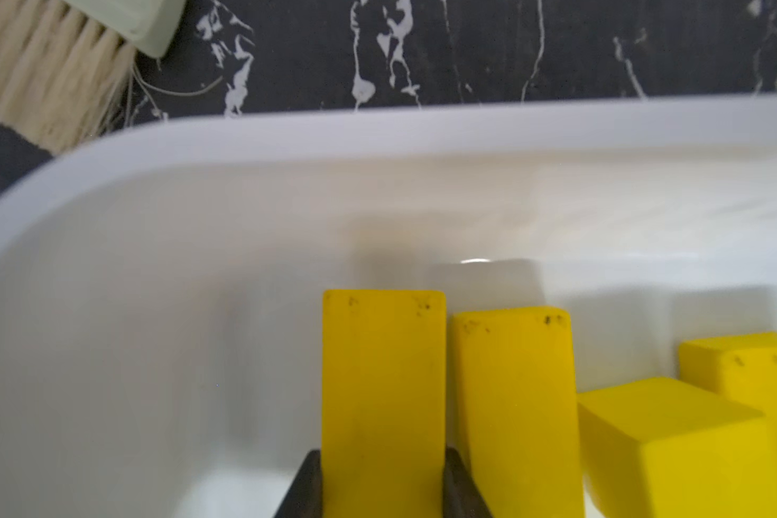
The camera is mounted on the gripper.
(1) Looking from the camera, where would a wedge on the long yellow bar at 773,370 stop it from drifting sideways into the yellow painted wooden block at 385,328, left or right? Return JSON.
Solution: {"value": "left"}
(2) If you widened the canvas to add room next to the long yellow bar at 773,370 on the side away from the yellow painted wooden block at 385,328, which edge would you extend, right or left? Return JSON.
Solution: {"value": "right"}
